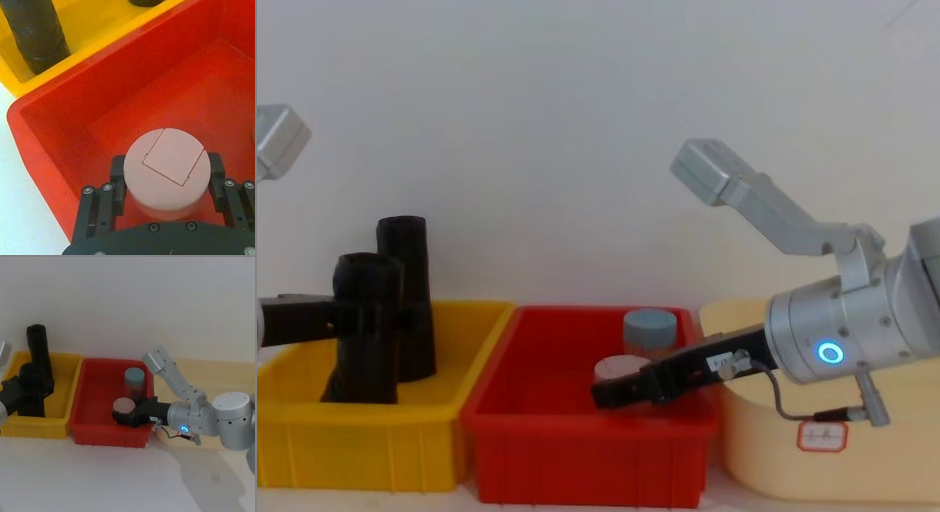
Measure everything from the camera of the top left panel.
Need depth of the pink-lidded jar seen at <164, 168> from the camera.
~0.156 m.
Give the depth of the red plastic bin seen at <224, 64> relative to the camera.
~0.285 m.
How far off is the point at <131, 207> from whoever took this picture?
~0.223 m.
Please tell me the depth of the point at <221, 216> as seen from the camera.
~0.204 m.
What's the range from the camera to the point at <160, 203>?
~0.149 m.
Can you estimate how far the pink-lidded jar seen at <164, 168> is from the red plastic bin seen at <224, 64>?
~0.179 m.
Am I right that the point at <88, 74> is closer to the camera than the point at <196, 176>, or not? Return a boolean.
False
